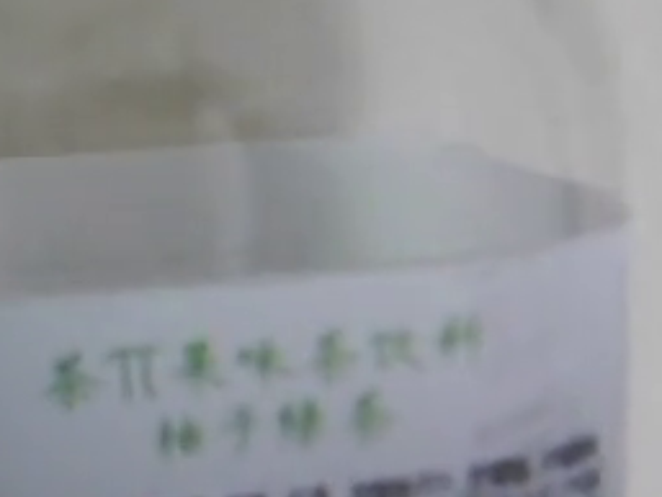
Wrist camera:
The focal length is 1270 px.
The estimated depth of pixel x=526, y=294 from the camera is 8 centimetres.
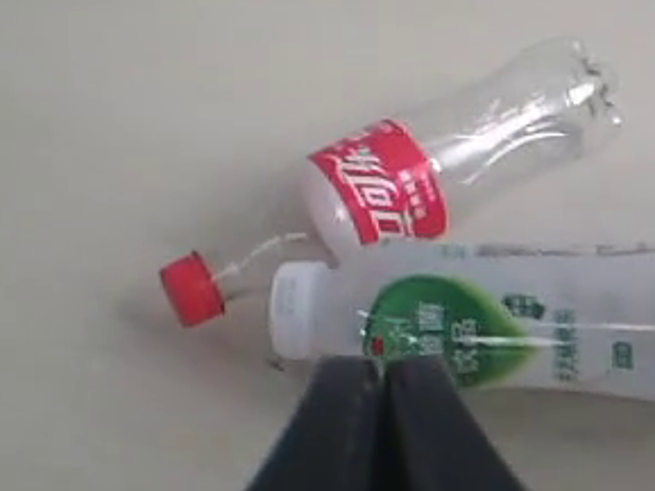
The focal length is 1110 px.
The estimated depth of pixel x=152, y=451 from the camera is 49 centimetres.
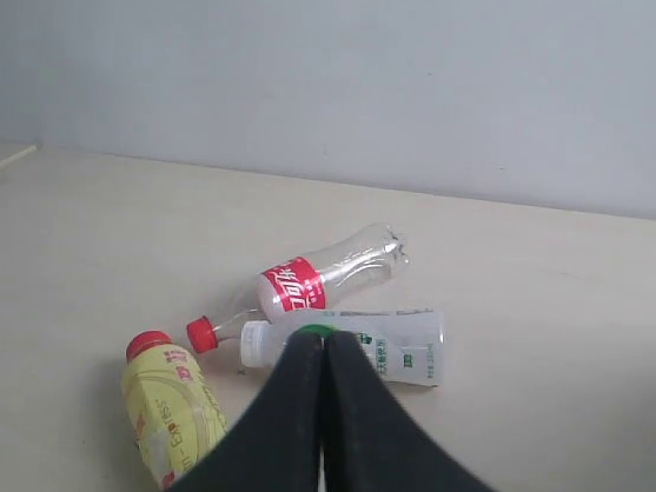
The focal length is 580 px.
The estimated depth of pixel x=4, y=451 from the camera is 49 centimetres.
